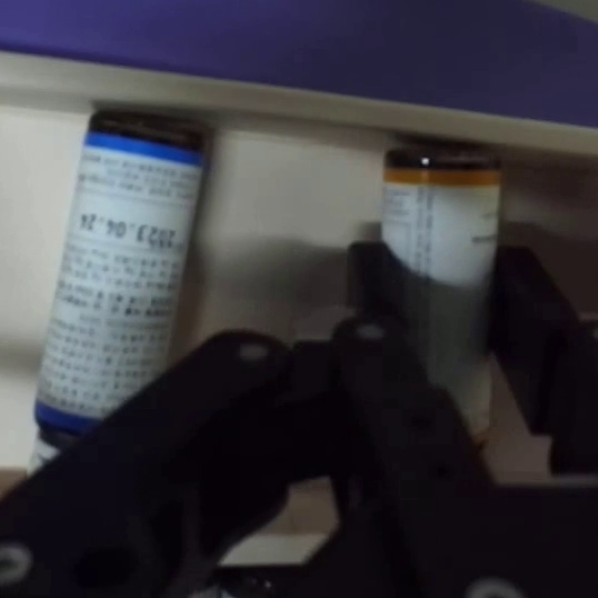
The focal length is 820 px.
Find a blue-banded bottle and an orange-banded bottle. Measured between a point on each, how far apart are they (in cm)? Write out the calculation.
Blue-banded bottle: at (120, 260), depth ≈ 15.2 cm
Orange-banded bottle: at (441, 211), depth ≈ 16.1 cm
Difference in the image plane ≈ 6.2 cm
Depth difference = 16.1 - 15.2 = 0.9 cm
Straight-line distance = √(difference in the image plane² + depth difference²) = √(6.2² + 0.9²) = 6.3 cm
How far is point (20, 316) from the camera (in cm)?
17.1
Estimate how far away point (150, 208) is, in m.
0.15
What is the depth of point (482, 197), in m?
0.16
